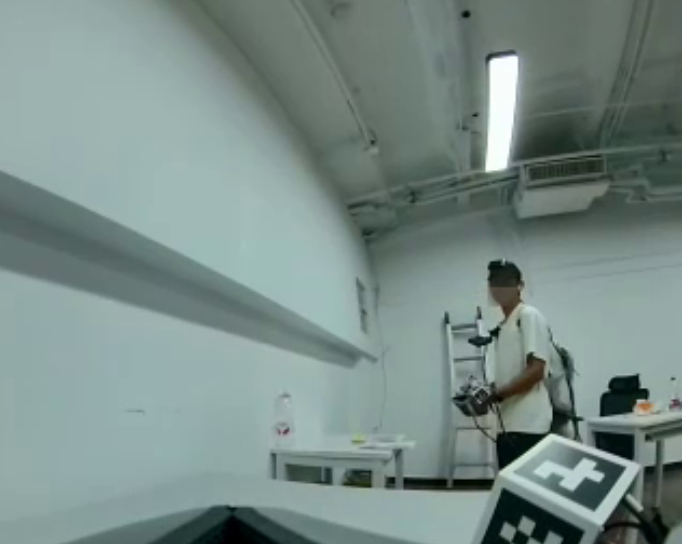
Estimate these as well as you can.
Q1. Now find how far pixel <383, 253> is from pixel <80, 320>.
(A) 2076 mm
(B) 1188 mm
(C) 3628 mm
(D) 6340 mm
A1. (C)

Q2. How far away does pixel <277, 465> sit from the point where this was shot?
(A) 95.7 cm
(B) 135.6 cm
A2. (B)

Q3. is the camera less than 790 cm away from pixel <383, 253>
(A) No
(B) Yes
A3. (B)

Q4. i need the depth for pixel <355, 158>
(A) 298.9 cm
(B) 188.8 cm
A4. (A)

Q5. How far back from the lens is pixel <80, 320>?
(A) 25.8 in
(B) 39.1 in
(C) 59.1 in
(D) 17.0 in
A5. (A)

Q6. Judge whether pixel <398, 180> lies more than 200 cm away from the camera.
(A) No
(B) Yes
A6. (B)

